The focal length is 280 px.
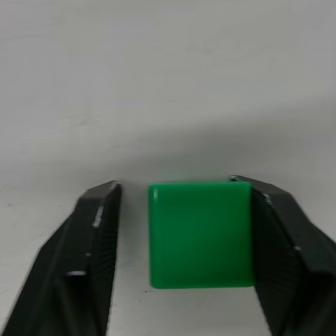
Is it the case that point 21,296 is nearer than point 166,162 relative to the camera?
Yes

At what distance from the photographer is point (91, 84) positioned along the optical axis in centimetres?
9.7

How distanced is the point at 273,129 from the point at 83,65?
0.230 feet

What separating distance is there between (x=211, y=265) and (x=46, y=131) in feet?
0.229

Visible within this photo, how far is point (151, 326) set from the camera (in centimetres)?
8.0

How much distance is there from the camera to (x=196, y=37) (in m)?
0.099

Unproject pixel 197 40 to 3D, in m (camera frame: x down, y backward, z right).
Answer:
(-0.045, -0.099, 0.010)

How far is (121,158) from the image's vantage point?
0.096 m

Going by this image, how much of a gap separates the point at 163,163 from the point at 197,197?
1.8 centimetres

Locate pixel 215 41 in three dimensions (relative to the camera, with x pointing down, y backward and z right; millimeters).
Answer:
(-45, -99, 16)

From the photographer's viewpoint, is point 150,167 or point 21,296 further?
point 150,167

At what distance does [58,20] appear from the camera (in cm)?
9.6

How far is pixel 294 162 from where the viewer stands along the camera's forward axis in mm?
97

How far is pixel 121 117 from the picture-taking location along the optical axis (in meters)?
0.097

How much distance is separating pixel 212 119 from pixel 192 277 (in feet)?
0.169

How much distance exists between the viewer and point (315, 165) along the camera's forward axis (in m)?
0.097
